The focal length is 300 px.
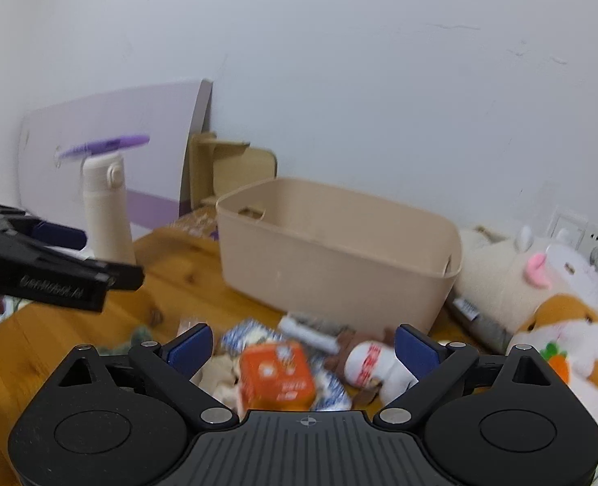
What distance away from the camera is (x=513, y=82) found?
15.45 inches

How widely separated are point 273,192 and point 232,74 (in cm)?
35.0

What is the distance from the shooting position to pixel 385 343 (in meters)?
0.267

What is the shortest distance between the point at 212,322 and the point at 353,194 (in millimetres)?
288

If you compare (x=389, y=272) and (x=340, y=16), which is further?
(x=340, y=16)

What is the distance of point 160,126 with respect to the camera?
0.664 metres

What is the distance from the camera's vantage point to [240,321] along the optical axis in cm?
35.4

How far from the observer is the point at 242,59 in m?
0.591

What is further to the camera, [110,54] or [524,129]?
[110,54]

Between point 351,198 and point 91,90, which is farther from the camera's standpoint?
point 91,90

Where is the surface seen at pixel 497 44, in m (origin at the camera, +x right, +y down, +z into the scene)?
(0.357, -0.371, 0.375)

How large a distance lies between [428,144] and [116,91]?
865 mm

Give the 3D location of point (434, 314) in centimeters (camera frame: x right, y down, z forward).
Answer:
(14.1, 7.4, 29.0)

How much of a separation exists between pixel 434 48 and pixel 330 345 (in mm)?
531

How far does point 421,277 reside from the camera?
0.263m

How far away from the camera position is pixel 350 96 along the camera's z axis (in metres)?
0.538

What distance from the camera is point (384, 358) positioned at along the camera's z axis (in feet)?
0.816

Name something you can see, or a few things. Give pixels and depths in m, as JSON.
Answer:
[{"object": "beige container", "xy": [337, 253], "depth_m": 0.288}, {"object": "orange box", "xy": [277, 375], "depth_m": 0.219}, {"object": "blue-and-white packet", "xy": [248, 334], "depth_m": 0.307}, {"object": "white tube", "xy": [309, 334], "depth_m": 0.294}]
